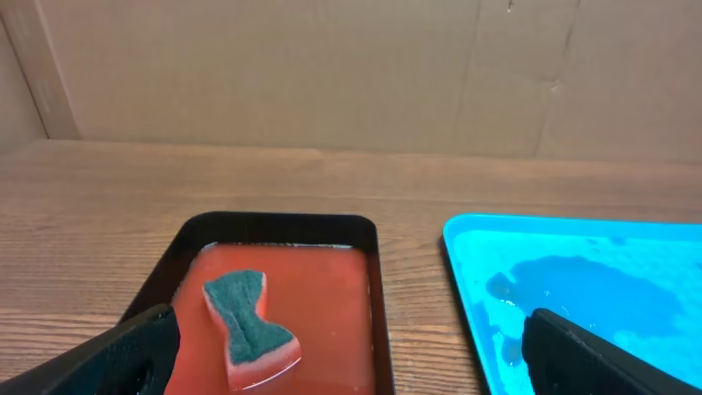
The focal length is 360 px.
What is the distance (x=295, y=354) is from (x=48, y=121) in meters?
0.668

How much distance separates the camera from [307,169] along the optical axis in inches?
21.61

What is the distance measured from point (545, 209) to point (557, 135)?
20.7cm

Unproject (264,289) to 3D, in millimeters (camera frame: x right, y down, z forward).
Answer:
(-75, 78, 305)

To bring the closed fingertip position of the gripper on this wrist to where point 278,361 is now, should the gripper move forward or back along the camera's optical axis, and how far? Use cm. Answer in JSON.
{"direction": "forward", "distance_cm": 14.9}

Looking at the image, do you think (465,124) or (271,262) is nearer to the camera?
(271,262)

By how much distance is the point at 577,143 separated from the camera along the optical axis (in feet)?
2.010

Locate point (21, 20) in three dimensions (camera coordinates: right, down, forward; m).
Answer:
(-0.511, -0.275, 0.546)

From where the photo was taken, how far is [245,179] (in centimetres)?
51.7

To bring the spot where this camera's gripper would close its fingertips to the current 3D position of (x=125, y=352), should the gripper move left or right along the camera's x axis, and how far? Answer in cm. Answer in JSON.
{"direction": "left", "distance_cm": 4.6}

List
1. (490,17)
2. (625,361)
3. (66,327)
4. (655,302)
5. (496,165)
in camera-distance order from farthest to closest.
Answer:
(496,165) > (490,17) > (655,302) > (66,327) > (625,361)

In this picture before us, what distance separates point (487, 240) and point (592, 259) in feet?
0.358

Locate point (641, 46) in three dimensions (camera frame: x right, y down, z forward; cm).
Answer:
(44.0, -23.2, 53.8)

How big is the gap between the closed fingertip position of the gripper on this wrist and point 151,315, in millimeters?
48

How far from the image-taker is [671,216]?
465 millimetres

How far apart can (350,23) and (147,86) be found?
1.150ft

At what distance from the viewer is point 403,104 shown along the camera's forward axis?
1.938 ft

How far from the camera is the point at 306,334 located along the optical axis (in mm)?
286

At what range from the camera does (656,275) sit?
359mm

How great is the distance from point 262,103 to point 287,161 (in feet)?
0.374

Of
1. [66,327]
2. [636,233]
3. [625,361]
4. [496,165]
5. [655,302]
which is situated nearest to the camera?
[625,361]

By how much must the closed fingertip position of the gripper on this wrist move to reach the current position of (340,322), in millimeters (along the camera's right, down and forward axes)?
(-9, 69, 201)

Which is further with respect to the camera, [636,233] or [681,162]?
[681,162]

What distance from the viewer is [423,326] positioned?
11.78 inches

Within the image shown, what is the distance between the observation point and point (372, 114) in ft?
1.969

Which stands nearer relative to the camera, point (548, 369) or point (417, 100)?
point (548, 369)

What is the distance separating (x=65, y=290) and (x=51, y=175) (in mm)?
283
